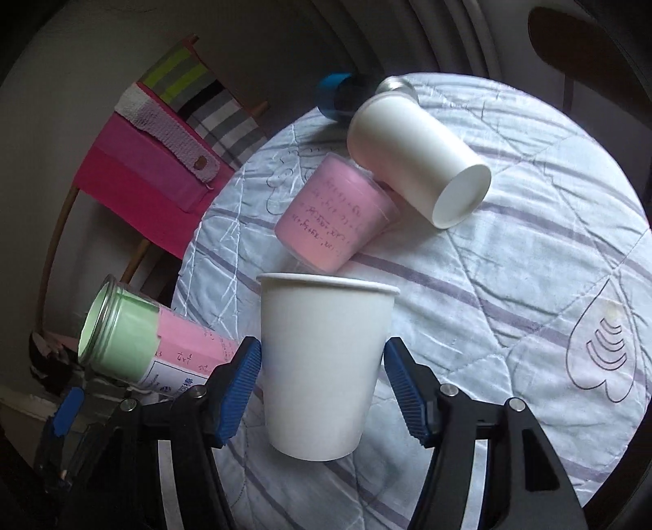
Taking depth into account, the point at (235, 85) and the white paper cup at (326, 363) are 128.9 centimetres apart.
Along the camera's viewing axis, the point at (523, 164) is 12.5 centimetres out.
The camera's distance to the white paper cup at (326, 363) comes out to 8.7 centimetres.
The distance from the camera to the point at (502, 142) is 14.0 centimetres.
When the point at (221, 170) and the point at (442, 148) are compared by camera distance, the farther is the point at (221, 170).
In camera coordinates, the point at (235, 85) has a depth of 86.9 centimetres.
